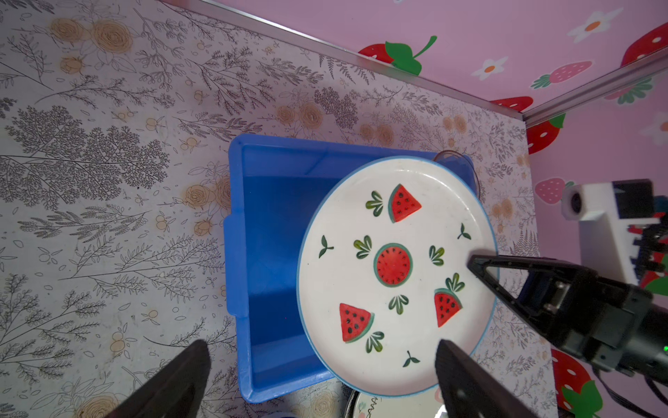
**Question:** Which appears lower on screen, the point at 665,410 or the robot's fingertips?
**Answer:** the point at 665,410

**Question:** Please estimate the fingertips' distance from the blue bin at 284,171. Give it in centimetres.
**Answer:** 26.4 cm

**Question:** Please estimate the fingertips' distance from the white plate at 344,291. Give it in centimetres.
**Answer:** 12.3 cm

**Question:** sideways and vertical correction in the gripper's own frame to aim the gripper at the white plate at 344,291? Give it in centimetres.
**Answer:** 2.1 cm right / 6.4 cm down

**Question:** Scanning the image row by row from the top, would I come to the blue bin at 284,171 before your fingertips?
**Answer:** yes

